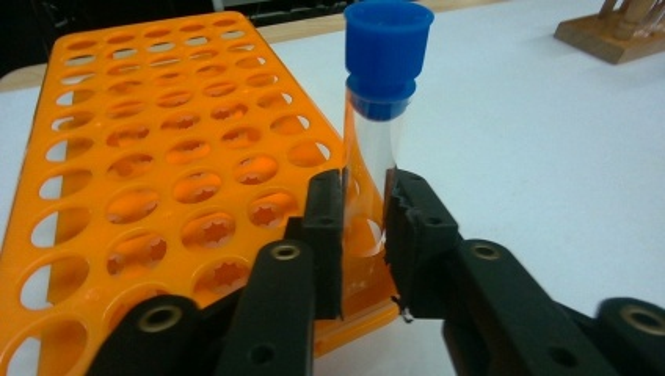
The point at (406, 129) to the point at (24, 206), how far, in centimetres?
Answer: around 20.2 cm
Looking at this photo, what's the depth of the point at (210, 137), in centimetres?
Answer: around 14.8 cm
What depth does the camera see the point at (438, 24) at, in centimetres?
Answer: around 36.1 cm
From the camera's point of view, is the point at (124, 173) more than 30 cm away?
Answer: no
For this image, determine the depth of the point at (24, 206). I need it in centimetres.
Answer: around 12.1 cm
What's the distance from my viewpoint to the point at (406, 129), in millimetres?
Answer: around 232 mm
